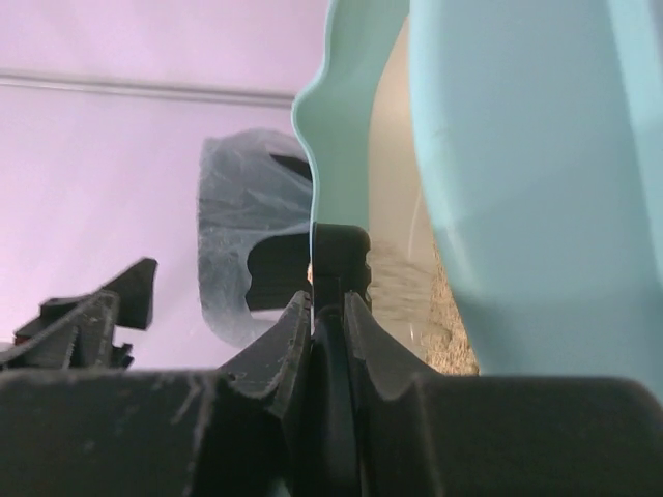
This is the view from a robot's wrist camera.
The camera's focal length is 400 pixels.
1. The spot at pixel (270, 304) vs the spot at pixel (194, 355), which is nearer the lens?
spot at pixel (270, 304)
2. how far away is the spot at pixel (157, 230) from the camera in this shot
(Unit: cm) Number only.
87.4
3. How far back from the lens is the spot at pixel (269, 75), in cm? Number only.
84.4
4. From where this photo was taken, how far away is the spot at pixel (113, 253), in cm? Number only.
85.2
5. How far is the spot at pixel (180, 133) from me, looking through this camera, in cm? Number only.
89.8
